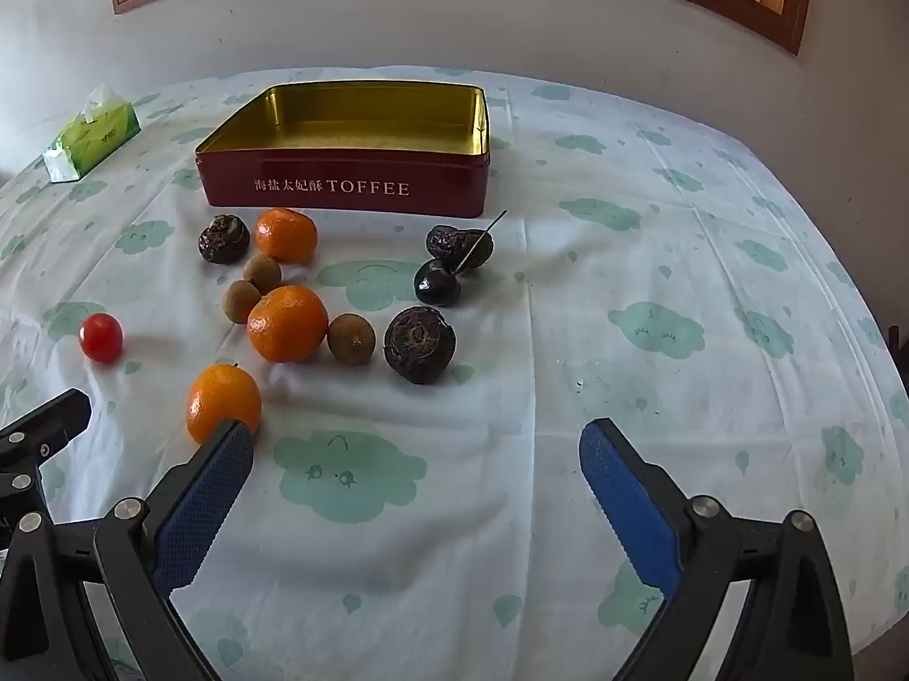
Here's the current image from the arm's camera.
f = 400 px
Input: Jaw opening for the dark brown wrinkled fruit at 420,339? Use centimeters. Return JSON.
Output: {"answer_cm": 3.5}
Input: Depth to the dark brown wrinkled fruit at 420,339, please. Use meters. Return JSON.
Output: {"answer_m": 0.192}
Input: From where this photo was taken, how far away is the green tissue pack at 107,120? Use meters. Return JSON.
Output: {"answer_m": 0.391}
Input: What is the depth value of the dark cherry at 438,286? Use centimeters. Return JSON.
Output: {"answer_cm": 22.1}
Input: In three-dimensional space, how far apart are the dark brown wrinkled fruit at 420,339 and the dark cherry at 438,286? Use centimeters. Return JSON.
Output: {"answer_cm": 4.1}
